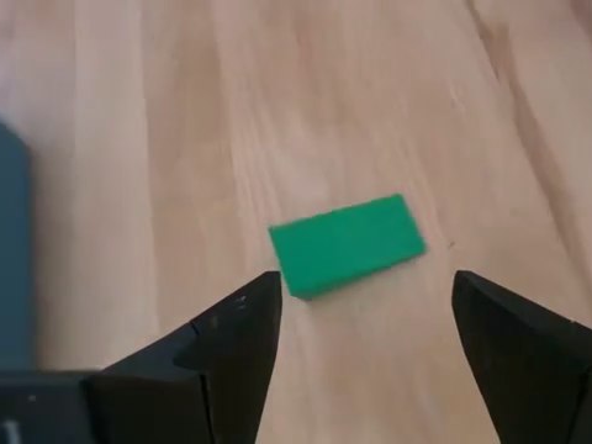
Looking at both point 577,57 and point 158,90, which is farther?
point 158,90

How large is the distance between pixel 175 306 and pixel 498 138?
17.2cm

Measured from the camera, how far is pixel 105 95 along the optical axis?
25.3 centimetres

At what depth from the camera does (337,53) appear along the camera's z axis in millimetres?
216

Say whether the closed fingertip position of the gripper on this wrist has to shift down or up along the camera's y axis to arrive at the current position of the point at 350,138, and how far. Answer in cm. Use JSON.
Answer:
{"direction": "up", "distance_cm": 6.2}

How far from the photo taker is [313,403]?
0.545ft

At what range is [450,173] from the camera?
179 mm

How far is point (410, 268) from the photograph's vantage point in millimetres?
171

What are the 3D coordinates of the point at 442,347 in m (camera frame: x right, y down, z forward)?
(0.060, 0.051, 0.158)

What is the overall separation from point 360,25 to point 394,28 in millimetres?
19

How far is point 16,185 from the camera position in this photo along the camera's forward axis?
0.728 feet

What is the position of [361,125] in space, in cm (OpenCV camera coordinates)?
(3.3, -4.9, 19.9)

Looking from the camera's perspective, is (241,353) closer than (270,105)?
Yes

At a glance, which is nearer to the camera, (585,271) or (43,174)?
(585,271)

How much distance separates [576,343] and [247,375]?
2.26 inches

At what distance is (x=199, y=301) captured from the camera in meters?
0.20

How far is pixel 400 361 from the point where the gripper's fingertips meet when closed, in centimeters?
6.9

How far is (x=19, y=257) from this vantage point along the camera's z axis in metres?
0.21

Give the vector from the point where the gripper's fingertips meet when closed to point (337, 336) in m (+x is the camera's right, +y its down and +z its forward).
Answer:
(-0.003, 0.029, 0.064)

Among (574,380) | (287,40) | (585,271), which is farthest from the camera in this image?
(287,40)

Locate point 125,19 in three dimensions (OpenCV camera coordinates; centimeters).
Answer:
(-10.9, -13.1, 26.8)

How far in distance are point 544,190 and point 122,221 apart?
20.8 cm

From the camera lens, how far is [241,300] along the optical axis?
8.8 centimetres

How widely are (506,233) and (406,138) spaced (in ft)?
0.21

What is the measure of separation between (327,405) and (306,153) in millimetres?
117

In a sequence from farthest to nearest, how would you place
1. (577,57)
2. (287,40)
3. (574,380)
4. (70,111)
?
(70,111)
(287,40)
(577,57)
(574,380)

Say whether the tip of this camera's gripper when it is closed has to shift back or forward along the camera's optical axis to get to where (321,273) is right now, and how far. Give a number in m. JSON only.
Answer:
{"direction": "forward", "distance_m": 0.054}
